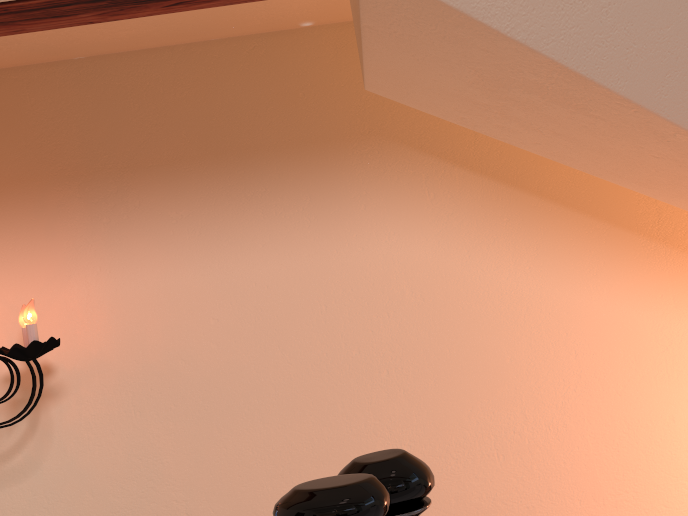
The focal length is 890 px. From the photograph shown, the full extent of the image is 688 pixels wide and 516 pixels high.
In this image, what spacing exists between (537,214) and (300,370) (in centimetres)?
84

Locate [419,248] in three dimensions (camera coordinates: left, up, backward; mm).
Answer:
(-223, 28, -2617)

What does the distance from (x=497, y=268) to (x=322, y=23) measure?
0.91m

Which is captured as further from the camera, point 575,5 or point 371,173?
point 371,173

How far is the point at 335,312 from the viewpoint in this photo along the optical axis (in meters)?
2.61

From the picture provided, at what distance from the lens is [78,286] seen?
2.65 metres

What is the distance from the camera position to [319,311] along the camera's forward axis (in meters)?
2.62

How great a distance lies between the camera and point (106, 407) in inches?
103

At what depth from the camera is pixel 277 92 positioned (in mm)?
2679

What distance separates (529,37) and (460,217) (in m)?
1.24

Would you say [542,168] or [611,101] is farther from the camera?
[542,168]

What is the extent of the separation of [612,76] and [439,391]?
135 cm

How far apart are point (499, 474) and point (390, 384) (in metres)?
0.41

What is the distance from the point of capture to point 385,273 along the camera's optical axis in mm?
2616

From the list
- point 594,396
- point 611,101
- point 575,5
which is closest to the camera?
point 575,5

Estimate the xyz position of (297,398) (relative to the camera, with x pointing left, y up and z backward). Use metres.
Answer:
(0.14, -0.41, -2.61)

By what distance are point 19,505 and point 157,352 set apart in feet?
1.99

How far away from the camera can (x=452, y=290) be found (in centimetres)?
261

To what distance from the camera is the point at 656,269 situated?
2.59 metres

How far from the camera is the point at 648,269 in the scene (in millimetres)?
2588

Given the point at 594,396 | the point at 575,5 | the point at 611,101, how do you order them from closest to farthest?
1. the point at 575,5
2. the point at 611,101
3. the point at 594,396

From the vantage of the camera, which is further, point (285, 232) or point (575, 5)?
point (285, 232)

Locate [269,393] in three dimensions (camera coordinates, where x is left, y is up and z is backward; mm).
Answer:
(219, -399, -2609)
